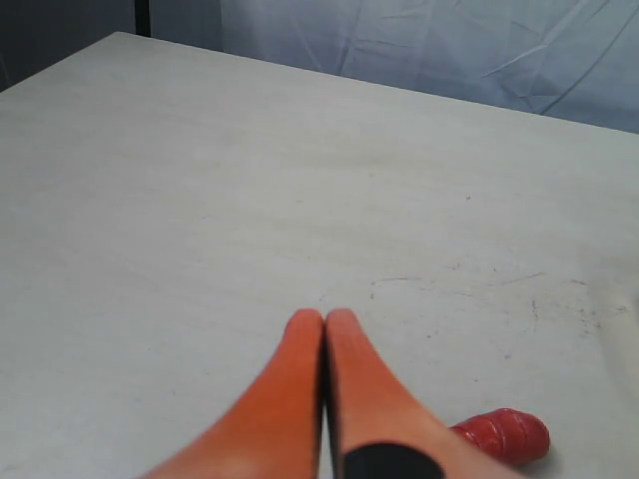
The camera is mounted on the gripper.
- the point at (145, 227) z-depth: 38.5 centimetres
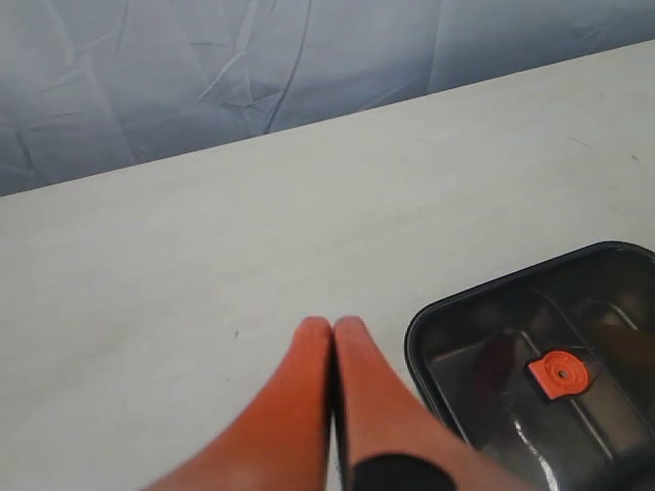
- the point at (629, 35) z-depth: 77.6 centimetres
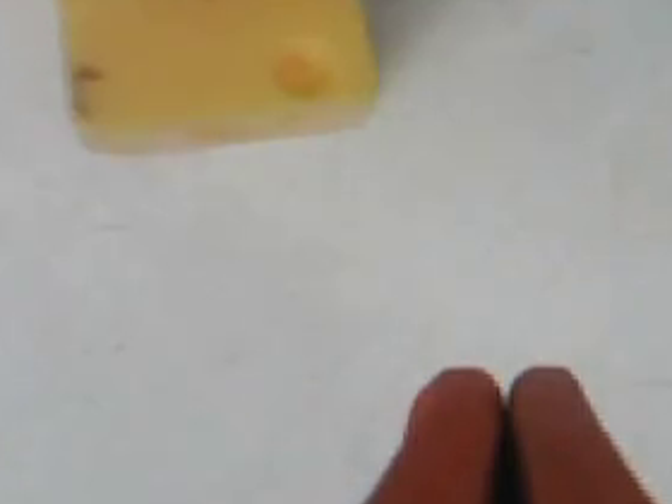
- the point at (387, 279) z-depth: 19.4 centimetres
